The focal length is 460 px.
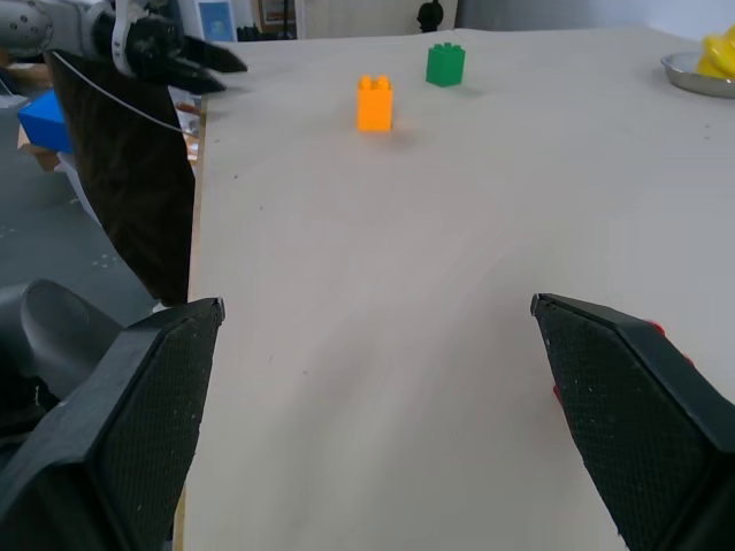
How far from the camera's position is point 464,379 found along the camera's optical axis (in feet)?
0.67

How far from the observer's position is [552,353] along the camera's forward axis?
0.10 meters

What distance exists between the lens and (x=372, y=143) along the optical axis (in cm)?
40.0

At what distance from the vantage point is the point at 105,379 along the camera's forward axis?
0.06 m

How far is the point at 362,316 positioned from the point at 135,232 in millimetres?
938

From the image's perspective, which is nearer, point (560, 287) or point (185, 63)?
point (560, 287)

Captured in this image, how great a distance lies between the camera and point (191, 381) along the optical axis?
0.08m

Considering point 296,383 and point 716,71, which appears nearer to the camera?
point 296,383

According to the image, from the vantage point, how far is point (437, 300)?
0.24 meters

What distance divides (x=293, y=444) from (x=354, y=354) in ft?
0.17

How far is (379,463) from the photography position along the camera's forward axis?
6.80 inches

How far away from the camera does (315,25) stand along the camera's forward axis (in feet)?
3.33

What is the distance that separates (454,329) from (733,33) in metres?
0.58

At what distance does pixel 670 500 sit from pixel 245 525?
0.14m

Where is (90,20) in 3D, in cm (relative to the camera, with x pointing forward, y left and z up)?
(43.5, 27.3, 25.2)

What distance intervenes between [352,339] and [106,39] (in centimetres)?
42.7

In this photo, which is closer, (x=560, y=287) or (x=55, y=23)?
(x=560, y=287)

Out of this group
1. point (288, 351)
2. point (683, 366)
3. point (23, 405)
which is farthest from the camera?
point (23, 405)

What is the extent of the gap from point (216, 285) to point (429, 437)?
0.14m

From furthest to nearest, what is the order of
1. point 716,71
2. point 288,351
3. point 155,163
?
point 155,163, point 716,71, point 288,351

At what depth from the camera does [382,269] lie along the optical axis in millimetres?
263

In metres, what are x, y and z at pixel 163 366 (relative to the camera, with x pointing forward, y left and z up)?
(0.072, 0.033, -0.015)

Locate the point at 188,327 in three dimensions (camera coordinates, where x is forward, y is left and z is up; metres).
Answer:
(0.083, 0.033, -0.009)
